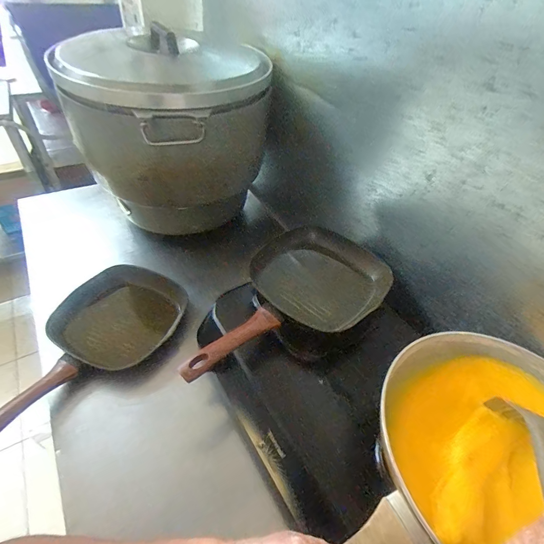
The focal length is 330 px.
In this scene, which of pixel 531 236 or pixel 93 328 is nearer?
pixel 531 236

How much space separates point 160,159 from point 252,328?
1.373ft

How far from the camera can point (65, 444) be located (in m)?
0.534

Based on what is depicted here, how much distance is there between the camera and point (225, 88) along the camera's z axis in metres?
0.632

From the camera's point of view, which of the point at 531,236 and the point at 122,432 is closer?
the point at 531,236

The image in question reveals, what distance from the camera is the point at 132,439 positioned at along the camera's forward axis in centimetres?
56.3

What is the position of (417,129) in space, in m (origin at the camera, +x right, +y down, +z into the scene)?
(0.238, -0.233, 0.533)

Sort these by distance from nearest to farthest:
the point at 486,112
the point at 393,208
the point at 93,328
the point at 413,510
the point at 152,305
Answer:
the point at 413,510 → the point at 486,112 → the point at 393,208 → the point at 93,328 → the point at 152,305

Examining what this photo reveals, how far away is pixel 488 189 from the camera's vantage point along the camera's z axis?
45.9 cm

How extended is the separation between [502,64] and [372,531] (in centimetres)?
54.5

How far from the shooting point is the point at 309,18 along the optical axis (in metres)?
0.663

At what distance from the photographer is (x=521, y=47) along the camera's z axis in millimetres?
381

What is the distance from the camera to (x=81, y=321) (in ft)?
2.308

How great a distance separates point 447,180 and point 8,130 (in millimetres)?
1885

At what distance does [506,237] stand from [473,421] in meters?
0.262

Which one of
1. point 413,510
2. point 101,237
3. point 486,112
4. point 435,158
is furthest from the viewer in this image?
point 101,237

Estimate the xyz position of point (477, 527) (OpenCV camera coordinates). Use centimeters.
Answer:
(22.7, 28.3, 36.1)

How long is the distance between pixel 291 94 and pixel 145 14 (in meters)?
0.882

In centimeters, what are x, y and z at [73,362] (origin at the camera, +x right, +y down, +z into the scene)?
(-37.4, 17.1, 61.6)

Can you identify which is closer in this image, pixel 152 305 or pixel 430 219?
pixel 430 219

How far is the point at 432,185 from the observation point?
0.539m

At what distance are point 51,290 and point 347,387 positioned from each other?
5.223 feet

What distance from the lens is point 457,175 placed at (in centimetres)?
49.9
